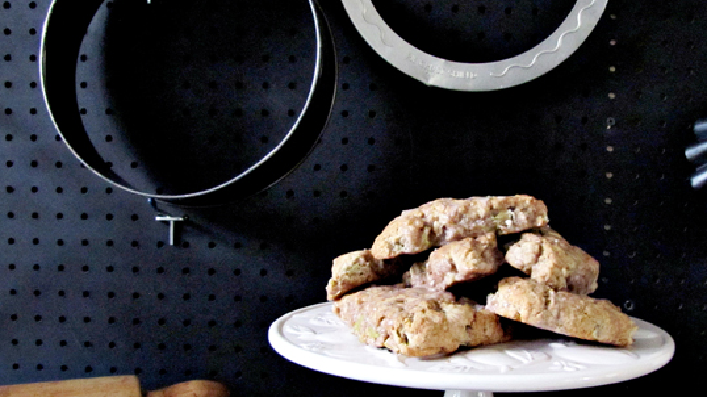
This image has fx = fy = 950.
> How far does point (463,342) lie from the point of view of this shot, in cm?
62.4
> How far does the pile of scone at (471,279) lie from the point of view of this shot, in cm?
64.3
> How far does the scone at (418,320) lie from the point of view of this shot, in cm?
60.9
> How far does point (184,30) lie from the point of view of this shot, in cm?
82.9
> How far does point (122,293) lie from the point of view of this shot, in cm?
86.1
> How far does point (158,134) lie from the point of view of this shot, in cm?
83.6
